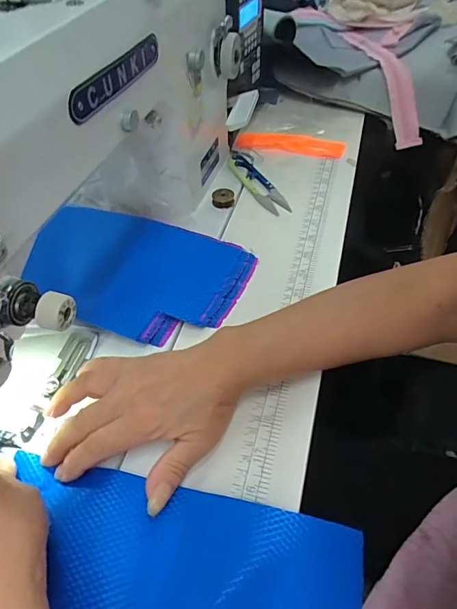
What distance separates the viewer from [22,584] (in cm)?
19.5

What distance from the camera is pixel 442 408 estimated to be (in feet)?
2.598

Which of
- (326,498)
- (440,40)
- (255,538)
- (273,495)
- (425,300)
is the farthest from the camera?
(440,40)

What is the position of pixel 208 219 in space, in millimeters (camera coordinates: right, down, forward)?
(-22, -92, 468)

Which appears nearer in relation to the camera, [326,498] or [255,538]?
[255,538]

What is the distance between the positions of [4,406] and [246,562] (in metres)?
0.208

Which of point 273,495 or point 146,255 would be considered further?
point 146,255

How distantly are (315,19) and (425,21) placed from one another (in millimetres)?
171

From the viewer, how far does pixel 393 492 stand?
43.8 cm

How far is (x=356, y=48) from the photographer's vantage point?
0.645 metres

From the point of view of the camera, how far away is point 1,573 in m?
0.197

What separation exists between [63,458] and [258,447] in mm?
131

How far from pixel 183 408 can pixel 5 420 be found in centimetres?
14.3

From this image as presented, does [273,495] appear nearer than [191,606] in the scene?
No

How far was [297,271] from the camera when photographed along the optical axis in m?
0.408

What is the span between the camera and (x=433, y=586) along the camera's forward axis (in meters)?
0.382

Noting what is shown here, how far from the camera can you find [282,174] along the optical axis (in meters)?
0.505

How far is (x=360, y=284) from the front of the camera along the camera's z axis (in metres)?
0.322

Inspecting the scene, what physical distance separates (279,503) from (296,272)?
209 millimetres

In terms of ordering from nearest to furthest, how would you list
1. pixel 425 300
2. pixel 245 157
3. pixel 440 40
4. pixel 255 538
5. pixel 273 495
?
pixel 255 538, pixel 273 495, pixel 425 300, pixel 245 157, pixel 440 40

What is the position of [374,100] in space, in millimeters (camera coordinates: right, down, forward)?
(196, -273, 580)

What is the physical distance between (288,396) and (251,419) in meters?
0.033

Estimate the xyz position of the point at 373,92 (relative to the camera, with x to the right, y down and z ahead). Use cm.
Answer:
(19.5, -28.5, 57.9)
